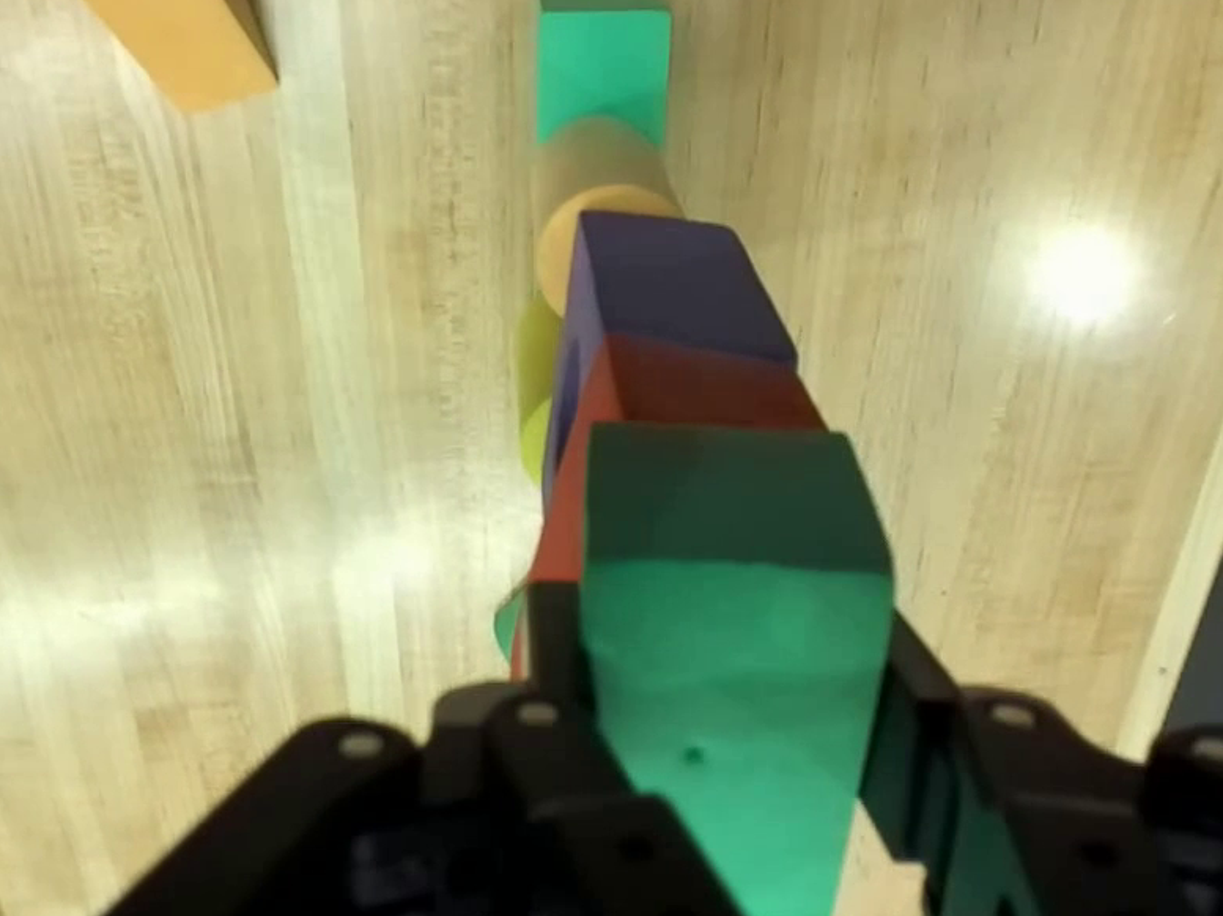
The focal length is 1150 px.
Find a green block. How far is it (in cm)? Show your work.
Location: (603, 16)
Endpoints: (537, 59), (667, 63)
Apparent size = √((667 - 537)² + (63 - 59)²) = 130 px
Actual size ≈ 3.7 cm
Distance from the camera = focal length · actual size / apparent size = 1150 · 3.7 / 130 = 32.7 cm
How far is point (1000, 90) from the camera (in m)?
0.408
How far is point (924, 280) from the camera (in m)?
0.443
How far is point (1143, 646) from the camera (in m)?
0.536
